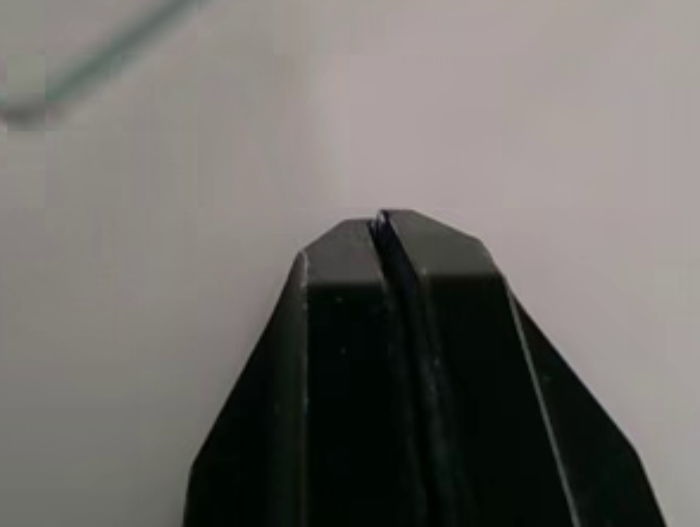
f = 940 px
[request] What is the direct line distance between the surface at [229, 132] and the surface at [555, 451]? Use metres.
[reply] Best guess: 0.054 m.
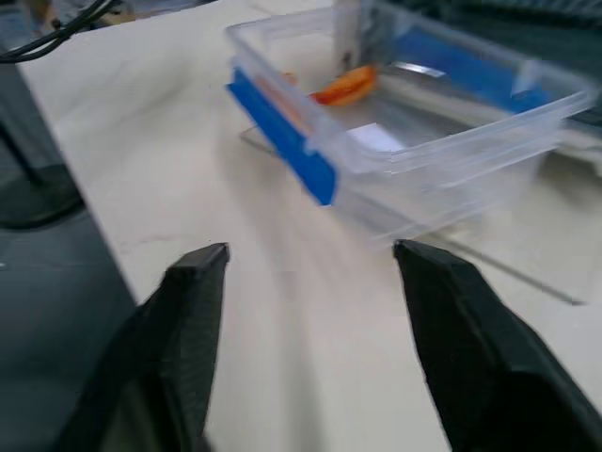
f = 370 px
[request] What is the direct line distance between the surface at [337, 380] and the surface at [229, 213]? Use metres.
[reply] Best guess: 0.153 m.
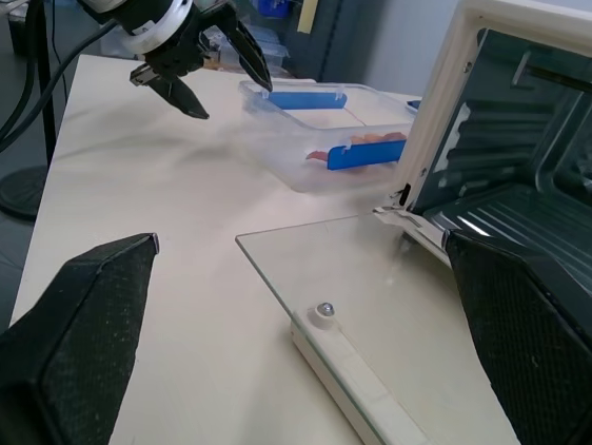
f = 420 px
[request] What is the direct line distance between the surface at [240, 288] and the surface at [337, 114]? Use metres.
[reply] Best guess: 0.430 m.
